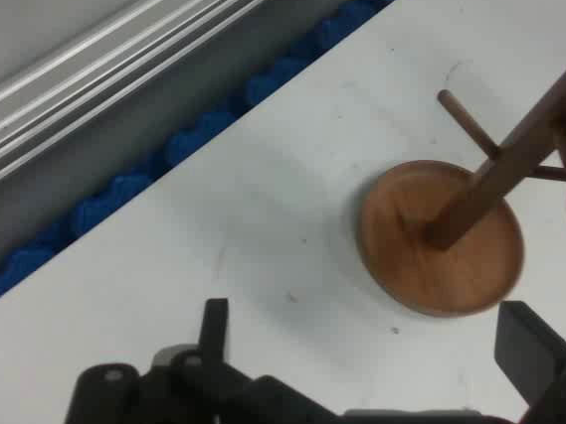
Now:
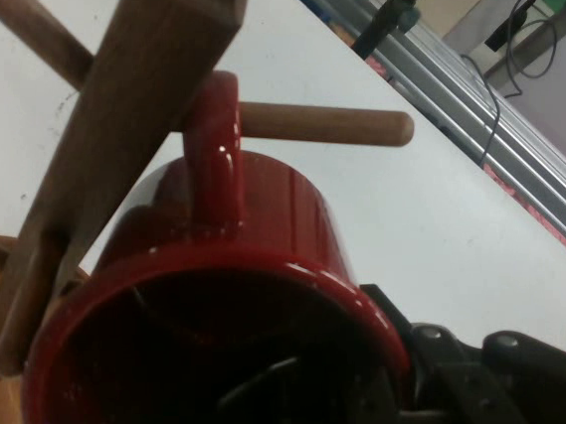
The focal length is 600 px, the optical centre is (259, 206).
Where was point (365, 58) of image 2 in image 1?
out of view
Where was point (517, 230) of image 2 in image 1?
out of view
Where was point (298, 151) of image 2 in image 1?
out of view
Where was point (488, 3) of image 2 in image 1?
out of view
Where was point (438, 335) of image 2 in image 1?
out of view
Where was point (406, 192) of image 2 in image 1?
out of view
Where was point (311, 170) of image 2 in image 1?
out of view
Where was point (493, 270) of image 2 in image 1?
out of view
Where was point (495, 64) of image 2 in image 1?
out of view
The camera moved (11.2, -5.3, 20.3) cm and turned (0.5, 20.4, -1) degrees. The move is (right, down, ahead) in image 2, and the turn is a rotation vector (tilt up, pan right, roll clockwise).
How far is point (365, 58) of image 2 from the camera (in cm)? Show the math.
In image 1: out of view, so can't triangulate
Depth: about 82.7 cm
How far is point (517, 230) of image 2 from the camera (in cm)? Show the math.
In image 1: out of view, so can't triangulate
Depth: about 69.4 cm
